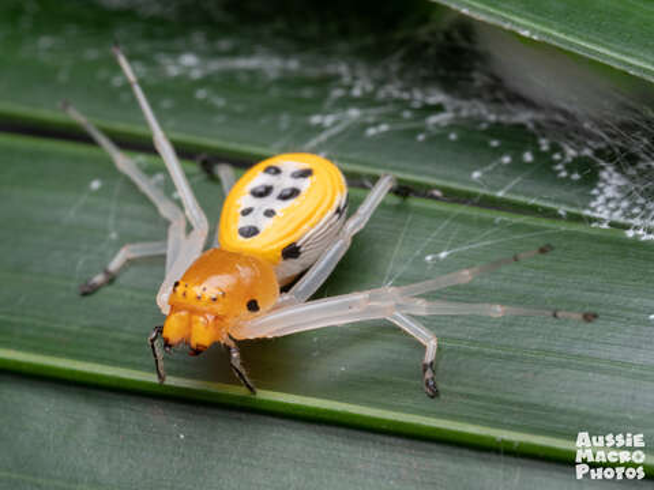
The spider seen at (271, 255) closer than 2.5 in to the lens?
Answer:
Yep
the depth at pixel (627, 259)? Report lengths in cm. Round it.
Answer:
3 cm
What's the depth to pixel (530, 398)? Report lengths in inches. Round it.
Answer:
1 in
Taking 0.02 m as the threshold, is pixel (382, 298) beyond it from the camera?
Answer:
Yep
